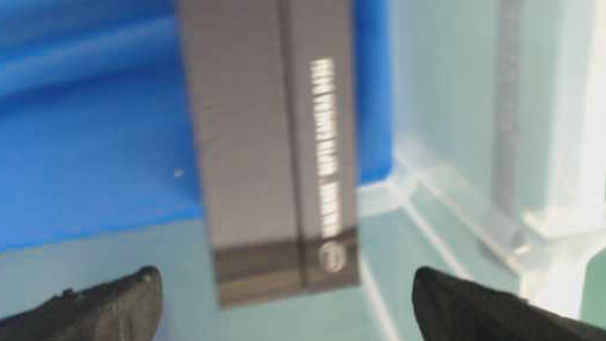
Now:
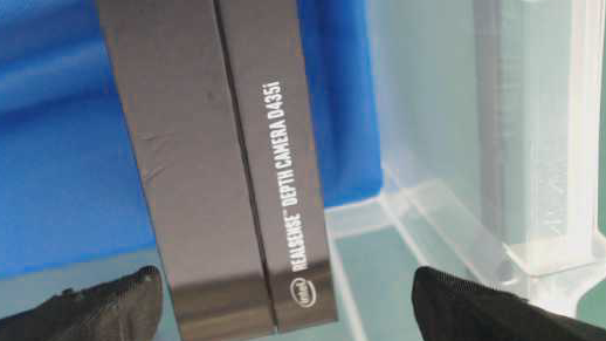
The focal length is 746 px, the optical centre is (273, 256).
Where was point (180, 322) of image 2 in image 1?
[219, 283]
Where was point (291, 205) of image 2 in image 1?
[328, 174]
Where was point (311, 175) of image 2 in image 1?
[348, 147]
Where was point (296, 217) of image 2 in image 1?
[332, 185]
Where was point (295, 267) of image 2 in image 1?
[326, 234]
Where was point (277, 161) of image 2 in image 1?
[319, 133]
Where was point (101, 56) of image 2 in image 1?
[143, 36]
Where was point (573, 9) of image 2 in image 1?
[598, 5]
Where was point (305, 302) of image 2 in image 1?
[332, 267]
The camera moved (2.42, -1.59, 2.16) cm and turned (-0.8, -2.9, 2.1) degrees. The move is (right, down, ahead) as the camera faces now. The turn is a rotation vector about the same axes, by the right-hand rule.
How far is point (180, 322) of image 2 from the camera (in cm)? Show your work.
Same point in image 1: (219, 283)
Lens distortion: small
With the camera's turn undone = (219, 283) rotated by (0.8, 2.9, -2.1) degrees = (258, 274)
Shift in x = 258 - 180 = 78 px
Pixels from centre = 258 - 273 = -15 px
Depth = (focal length × move right - pixels from centre × move ahead) / shift = (746 × 2.42 - (-15) × 2.16) / 78 = (1805.32 - (-32.4)) / 78 = 1837.72 / 78 = 23.6 cm
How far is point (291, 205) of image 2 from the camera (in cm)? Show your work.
Same point in image 1: (328, 174)
Lens distortion: small
With the camera's turn undone = (328, 174) rotated by (0.8, 2.9, -2.1) degrees = (363, 160)
Shift in x = 363 - 291 = 72 px
Pixels from centre = 363 - 273 = 90 px
Depth = (focal length × move right - pixels from centre × move ahead) / shift = (746 × 2.42 - 90 × 2.16) / 72 = (1805.32 - 194.4) / 72 = 1610.92 / 72 = 22.4 cm
